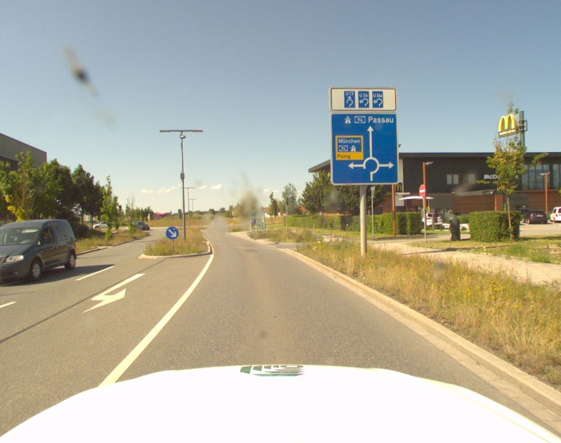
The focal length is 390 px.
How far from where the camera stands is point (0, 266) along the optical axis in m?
10.6

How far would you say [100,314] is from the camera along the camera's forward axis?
648 cm

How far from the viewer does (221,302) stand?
7.31 m

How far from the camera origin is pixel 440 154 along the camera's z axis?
172 ft

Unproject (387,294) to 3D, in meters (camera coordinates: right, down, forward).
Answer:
(2.01, 1.35, 7.41)

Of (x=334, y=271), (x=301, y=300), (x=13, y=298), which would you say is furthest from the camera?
(x=334, y=271)

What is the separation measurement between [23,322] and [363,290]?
6.28 m

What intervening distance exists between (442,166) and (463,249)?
42.8 m

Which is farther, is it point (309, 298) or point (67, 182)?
point (67, 182)

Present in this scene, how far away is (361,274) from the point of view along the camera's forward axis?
385 inches

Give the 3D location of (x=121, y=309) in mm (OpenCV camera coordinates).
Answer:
(-2815, 1544, 6808)

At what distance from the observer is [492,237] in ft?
60.8

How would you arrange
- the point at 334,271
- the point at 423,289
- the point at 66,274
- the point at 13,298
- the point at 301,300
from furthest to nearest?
the point at 66,274 > the point at 334,271 > the point at 13,298 > the point at 301,300 > the point at 423,289

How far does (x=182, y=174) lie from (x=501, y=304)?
20.2 m

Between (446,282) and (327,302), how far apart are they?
95.3 inches

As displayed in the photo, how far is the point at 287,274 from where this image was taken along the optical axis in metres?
10.9

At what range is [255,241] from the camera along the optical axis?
1154 inches

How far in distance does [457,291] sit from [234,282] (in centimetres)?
524

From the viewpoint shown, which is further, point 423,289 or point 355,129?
point 355,129

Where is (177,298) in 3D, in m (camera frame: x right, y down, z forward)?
(-2.08, 1.53, 7.81)

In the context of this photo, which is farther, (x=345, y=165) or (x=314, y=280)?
(x=345, y=165)

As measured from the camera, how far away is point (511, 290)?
6599 millimetres

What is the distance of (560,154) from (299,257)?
5649cm
